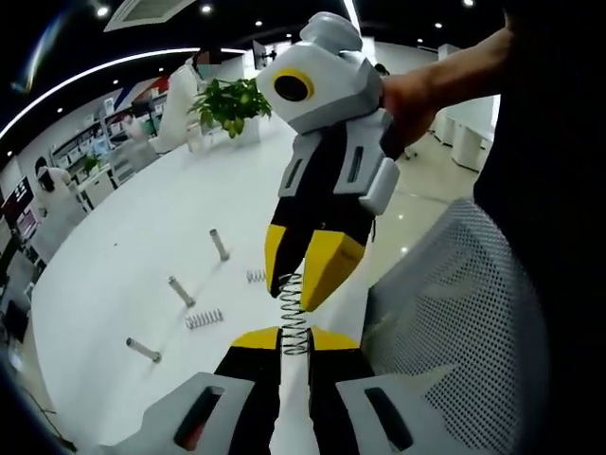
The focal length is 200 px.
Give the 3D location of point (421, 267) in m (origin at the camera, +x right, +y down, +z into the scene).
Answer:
(0.125, 0.031, 0.173)

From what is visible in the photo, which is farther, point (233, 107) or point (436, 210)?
point (436, 210)

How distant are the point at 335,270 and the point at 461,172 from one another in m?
3.627

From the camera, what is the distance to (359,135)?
11.0 centimetres

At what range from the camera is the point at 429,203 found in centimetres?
174.5

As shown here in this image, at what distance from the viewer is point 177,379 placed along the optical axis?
0.164 metres

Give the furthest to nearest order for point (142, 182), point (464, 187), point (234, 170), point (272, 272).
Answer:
point (464, 187), point (142, 182), point (234, 170), point (272, 272)

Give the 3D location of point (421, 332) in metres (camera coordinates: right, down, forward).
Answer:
(0.122, 0.094, 0.153)

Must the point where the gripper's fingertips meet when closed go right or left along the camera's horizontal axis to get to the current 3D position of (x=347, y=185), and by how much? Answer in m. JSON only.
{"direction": "right", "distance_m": 0.024}

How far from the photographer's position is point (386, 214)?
167.2cm

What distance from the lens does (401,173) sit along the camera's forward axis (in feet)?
7.395

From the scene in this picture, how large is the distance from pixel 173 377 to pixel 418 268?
31.0 cm

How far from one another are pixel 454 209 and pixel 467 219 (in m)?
0.019

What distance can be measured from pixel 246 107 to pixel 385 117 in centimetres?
73.8

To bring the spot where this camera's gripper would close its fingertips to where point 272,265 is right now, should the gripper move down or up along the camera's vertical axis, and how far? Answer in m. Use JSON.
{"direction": "up", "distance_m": 0.040}

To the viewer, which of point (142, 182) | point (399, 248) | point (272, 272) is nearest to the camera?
point (272, 272)

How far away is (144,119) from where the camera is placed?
114.61 inches

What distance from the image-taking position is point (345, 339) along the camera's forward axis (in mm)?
87

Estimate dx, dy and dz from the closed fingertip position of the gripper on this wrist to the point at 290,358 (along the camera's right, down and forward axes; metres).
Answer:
(-0.012, 0.076, 0.076)

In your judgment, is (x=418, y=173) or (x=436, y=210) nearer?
(x=436, y=210)

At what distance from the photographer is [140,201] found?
1.757 feet

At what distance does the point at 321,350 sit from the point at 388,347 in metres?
0.165

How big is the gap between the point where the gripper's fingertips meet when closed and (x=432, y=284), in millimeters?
133

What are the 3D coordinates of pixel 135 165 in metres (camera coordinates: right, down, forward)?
(-1.981, -0.869, 1.737)

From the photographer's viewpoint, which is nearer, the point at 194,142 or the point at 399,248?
the point at 194,142

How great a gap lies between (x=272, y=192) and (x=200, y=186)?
0.247 metres

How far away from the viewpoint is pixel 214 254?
1.047ft
